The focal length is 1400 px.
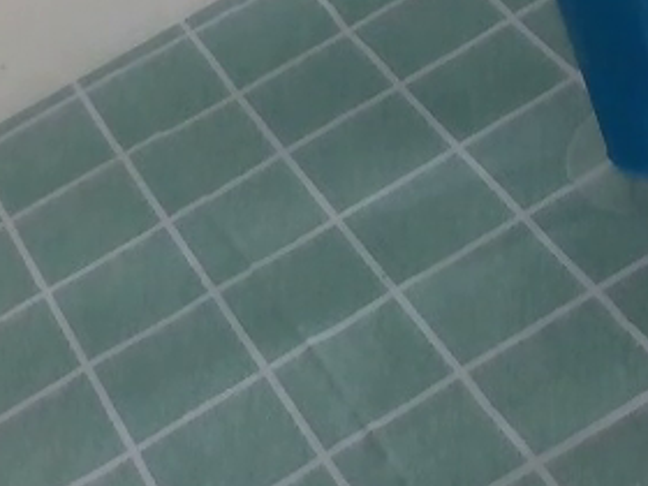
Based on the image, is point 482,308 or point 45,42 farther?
point 45,42

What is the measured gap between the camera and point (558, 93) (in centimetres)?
48.7

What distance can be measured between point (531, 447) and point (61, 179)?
0.219m

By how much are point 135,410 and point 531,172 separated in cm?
15.1

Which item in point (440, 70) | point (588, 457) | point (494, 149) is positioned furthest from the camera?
point (440, 70)

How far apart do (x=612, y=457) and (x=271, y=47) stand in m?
0.228

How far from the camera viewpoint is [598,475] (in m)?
0.386

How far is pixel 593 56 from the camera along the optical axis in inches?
16.08

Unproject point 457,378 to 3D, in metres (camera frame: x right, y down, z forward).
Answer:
(0.040, 0.041, 0.419)

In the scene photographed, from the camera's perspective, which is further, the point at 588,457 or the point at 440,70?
the point at 440,70

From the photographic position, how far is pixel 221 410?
0.436 m

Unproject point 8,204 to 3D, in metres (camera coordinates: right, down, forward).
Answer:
(-0.117, -0.014, 0.524)

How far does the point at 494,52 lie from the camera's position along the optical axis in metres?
0.509

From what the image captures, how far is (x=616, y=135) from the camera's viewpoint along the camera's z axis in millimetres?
437

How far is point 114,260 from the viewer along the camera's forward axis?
19.35 inches

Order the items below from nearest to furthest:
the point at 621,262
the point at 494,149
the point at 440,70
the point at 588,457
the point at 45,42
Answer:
the point at 588,457, the point at 621,262, the point at 494,149, the point at 440,70, the point at 45,42

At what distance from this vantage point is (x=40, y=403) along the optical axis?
1.503 ft

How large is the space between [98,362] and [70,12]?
153mm

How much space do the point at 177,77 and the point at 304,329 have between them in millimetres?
143

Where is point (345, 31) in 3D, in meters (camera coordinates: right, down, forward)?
(0.008, -0.080, 0.537)

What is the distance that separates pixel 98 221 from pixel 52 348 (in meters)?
0.056

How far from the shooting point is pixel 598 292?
0.427 m

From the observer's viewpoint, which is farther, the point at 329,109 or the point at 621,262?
the point at 329,109
